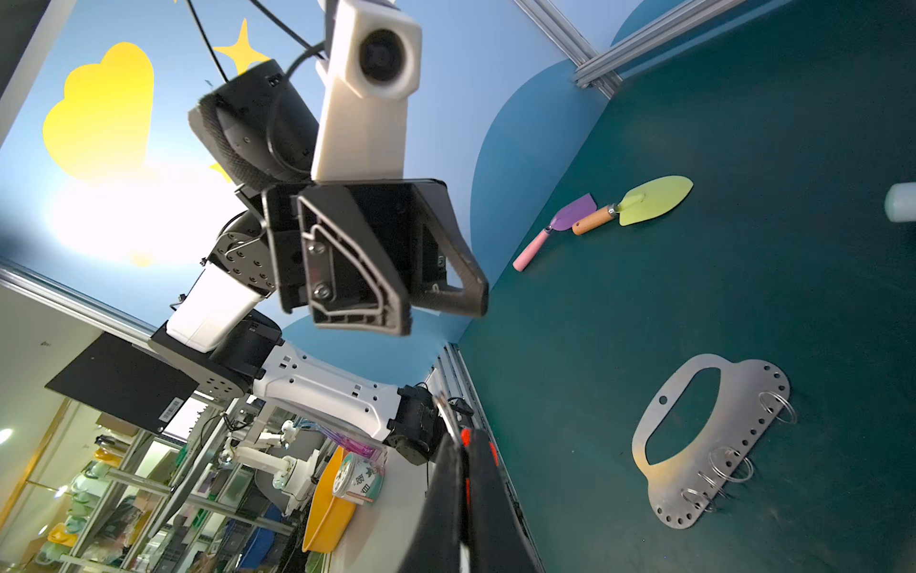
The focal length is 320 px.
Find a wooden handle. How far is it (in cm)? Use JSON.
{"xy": [599, 217], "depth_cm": 52.7}
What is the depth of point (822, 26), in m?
0.379
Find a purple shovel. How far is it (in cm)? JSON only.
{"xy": [567, 211], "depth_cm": 62.4}
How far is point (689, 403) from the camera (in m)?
0.297
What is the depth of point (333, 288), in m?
0.151
